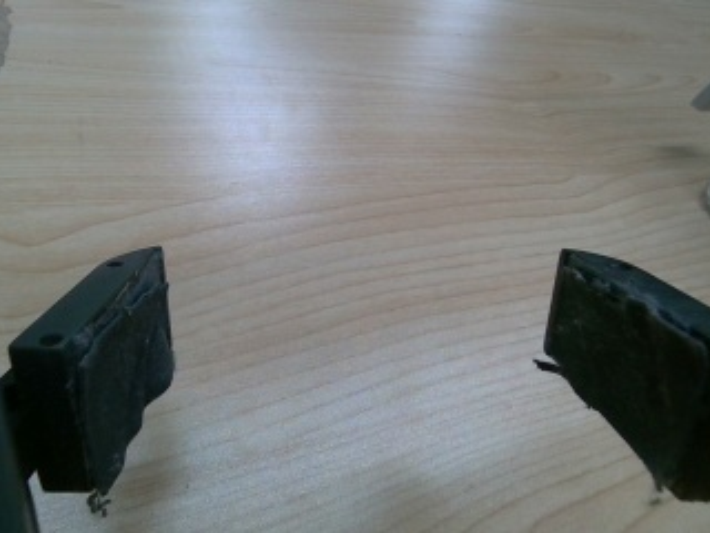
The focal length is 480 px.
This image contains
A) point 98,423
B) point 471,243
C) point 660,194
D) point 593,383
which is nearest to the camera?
point 98,423

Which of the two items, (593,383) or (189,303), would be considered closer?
(593,383)

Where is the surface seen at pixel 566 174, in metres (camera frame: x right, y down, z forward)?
(0.098, -0.043, 0.234)

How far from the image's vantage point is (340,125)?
0.697 ft

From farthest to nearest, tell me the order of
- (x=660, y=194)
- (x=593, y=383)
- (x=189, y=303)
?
1. (x=660, y=194)
2. (x=189, y=303)
3. (x=593, y=383)

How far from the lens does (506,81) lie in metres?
0.286

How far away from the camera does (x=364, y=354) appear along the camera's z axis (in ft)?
0.461

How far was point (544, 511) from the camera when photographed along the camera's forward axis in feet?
0.409

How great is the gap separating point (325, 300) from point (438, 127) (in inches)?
4.83

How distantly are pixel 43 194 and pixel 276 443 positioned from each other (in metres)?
0.108

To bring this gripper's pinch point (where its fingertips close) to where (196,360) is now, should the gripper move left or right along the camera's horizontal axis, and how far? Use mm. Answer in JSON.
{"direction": "left", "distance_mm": 41}

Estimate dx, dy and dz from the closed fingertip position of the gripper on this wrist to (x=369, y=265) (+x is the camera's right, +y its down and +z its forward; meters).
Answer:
(0.005, -0.008, 0.049)

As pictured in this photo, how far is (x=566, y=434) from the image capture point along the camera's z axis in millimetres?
142

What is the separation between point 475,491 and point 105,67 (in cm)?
20.9

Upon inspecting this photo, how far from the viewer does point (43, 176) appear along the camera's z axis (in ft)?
0.490

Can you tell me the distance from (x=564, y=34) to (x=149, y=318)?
0.384 metres

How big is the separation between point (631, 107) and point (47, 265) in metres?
0.323

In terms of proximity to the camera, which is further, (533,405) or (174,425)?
(533,405)

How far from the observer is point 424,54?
0.928ft

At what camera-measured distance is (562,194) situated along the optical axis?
0.222 meters

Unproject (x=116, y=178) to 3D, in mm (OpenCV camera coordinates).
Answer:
(-82, -30, 158)

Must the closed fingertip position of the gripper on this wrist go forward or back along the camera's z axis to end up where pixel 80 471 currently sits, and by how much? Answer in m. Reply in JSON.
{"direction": "back", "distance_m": 0.050}

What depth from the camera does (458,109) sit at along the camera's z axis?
0.249 metres

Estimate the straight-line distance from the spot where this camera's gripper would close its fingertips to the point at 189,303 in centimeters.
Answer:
5.2

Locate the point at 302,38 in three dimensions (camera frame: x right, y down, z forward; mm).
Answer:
(-28, -123, 258)

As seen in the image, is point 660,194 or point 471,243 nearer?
point 471,243

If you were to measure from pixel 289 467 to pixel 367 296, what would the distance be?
0.193 feet
